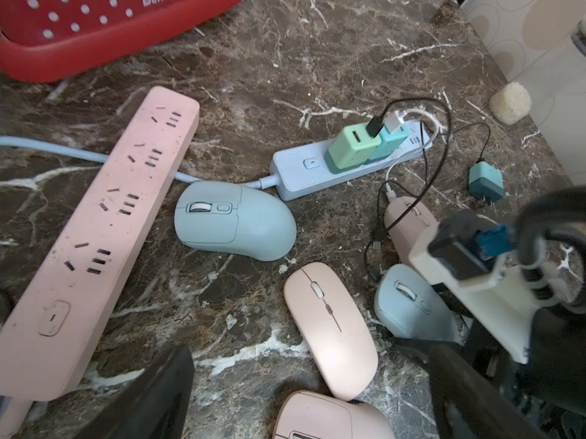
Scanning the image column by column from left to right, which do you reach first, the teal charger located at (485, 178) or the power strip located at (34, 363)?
the power strip
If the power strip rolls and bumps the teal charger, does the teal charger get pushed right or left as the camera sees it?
right
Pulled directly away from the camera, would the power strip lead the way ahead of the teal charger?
no
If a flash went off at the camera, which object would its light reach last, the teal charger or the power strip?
the teal charger
